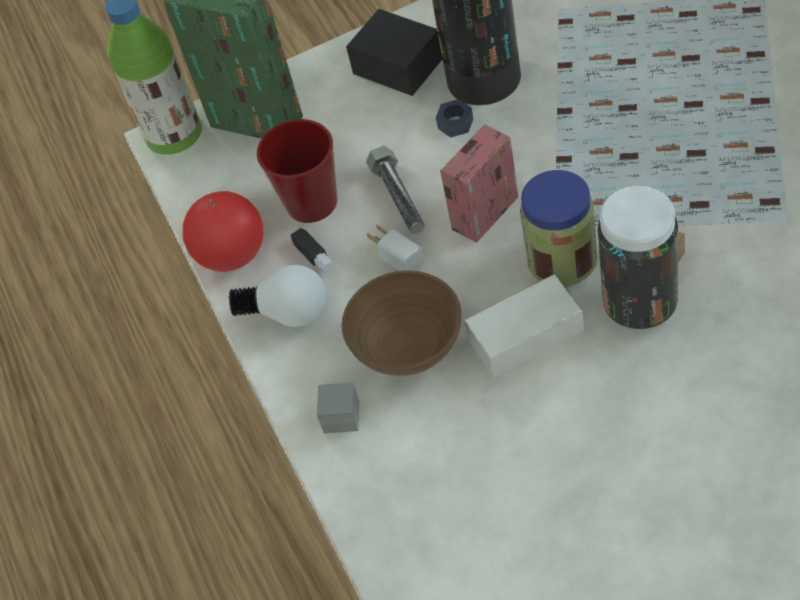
Range to the plug @ (311,249)? -> Approximately 4.5 ft
distance from camera to the box @ (480,183)? -> Approximately 4.3 ft
What is the distance between the camera and the bulb @ (283,297)? -> Approximately 4.2 ft
How far is the block @ (524,325) from me, looking through this camera? -> Approximately 4.1 ft
